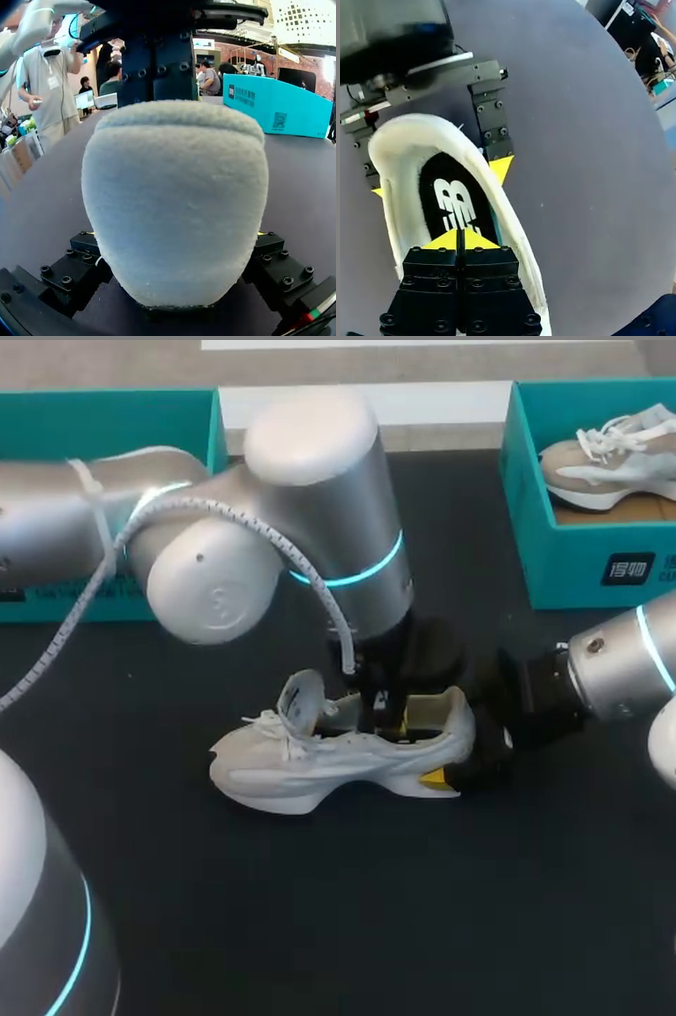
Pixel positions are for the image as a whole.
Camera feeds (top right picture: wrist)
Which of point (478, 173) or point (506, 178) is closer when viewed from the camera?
point (478, 173)

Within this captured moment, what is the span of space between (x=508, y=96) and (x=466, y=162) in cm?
14.3

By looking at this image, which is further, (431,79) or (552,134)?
(552,134)

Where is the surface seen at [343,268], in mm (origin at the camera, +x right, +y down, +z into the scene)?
(-188, 133, 134)

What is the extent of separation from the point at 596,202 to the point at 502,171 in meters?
0.14

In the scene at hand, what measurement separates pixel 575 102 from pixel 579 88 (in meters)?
0.03

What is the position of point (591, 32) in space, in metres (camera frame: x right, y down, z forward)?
(0.195, -0.265, 0.281)

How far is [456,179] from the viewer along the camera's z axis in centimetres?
14.4

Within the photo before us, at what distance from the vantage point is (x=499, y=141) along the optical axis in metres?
0.13

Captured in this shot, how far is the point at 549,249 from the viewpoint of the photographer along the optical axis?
0.19 meters

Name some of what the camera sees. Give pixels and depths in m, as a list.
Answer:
- insole [456, 201]: 0.144 m

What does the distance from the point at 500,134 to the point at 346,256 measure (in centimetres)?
22.4

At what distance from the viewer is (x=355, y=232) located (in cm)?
14.8

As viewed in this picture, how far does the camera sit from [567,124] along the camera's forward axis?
0.729 feet

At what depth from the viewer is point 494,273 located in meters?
0.07

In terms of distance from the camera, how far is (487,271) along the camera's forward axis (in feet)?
0.24

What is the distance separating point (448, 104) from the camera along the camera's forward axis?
196 mm

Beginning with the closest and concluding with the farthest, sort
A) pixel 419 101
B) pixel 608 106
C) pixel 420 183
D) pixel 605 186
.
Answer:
pixel 420 183 < pixel 419 101 < pixel 605 186 < pixel 608 106
